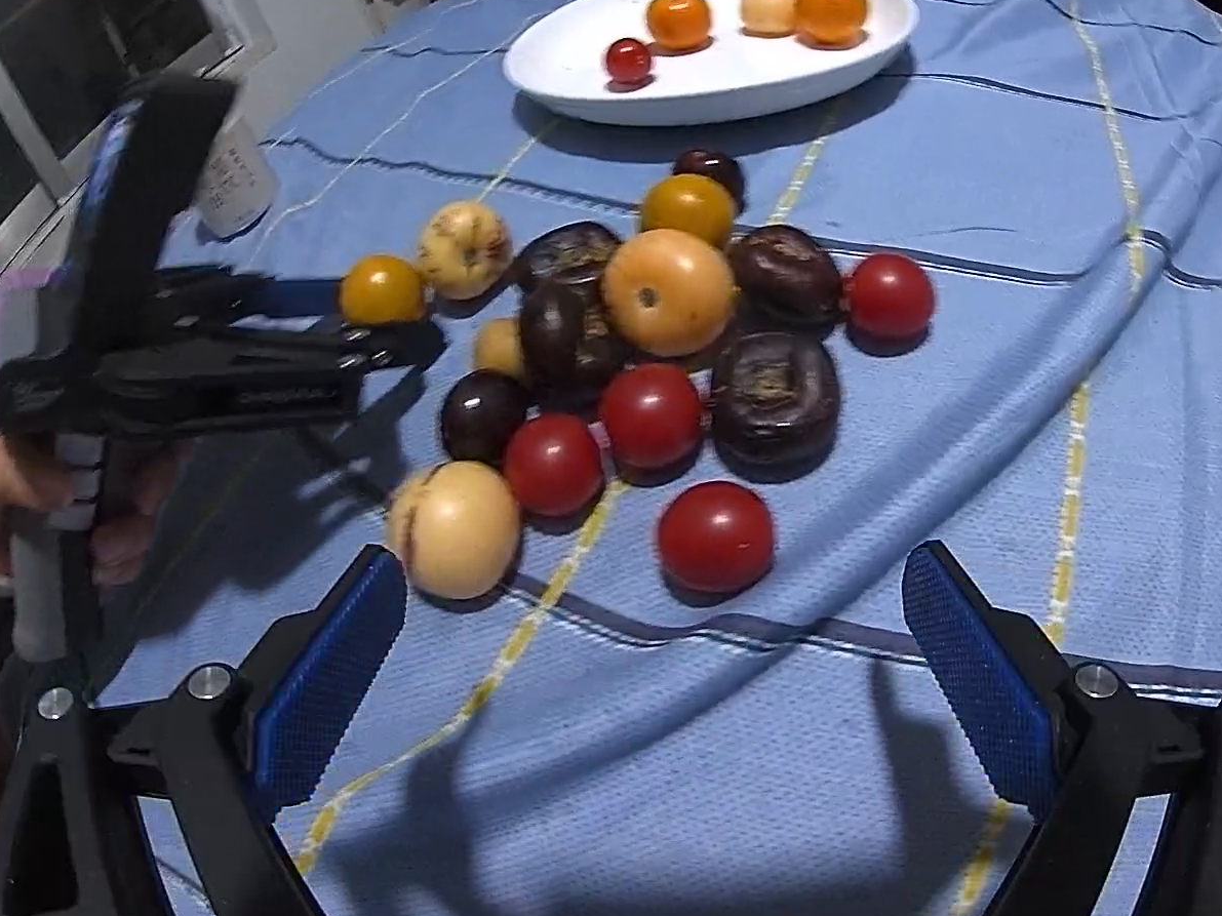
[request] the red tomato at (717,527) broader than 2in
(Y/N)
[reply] N.
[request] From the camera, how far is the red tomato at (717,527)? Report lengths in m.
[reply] 0.151
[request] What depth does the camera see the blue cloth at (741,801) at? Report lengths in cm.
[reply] 12.7
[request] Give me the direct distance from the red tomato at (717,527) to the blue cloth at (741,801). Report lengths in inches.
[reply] 2.8
